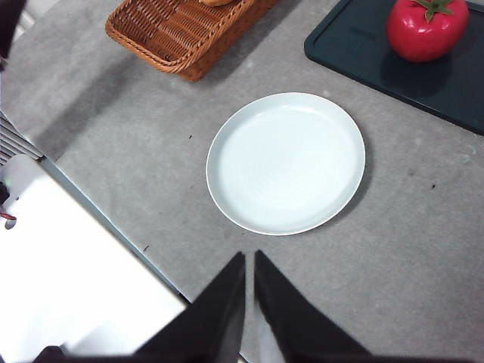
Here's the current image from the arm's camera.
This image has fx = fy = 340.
- I'd like to know the width of the round pale grey plate.
[a] 18.6 cm [b] 38.8 cm
- [a]
- How far is the round pale grey plate from where the picture was taken?
[a] 57.9 cm [b] 40.8 cm [c] 82.1 cm [d] 28.8 cm
- [b]
